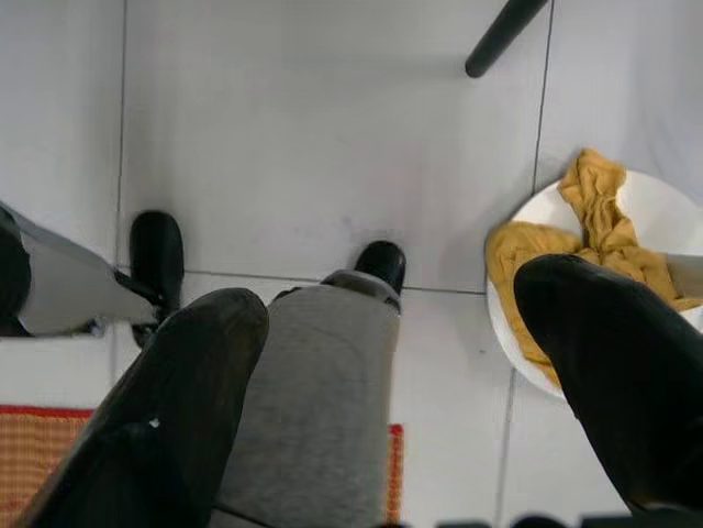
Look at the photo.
**distance from camera to pixel (352, 77)? [cm]**
61.2 centimetres

**Using depth, how far is the yellow cloth @ (588, 220) from pixel (267, 176)? [cm]**
43.0 centimetres

**Depth estimate for the yellow cloth @ (588, 220), please. [cm]**
57.5 centimetres

**Let me know the depth of pixel (305, 173). [cm]**
61.8 centimetres

